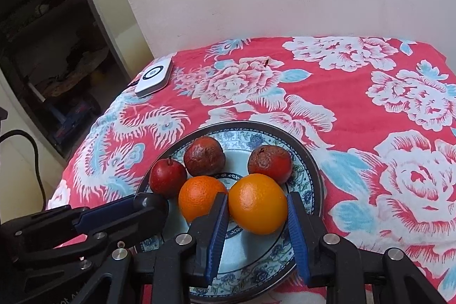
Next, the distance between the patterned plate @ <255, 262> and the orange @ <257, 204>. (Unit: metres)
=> Straight line: 0.043 metres.
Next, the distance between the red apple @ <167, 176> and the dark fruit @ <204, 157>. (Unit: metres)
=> Straight line: 0.032 metres.
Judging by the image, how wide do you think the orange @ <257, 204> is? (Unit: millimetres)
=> I'd estimate 31 millimetres.
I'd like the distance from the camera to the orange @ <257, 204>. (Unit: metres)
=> Roughly 0.110 metres.
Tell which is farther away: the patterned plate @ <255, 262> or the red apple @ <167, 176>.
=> Probably the red apple.
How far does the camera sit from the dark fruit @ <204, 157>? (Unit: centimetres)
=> Roughly 15.5 centimetres.
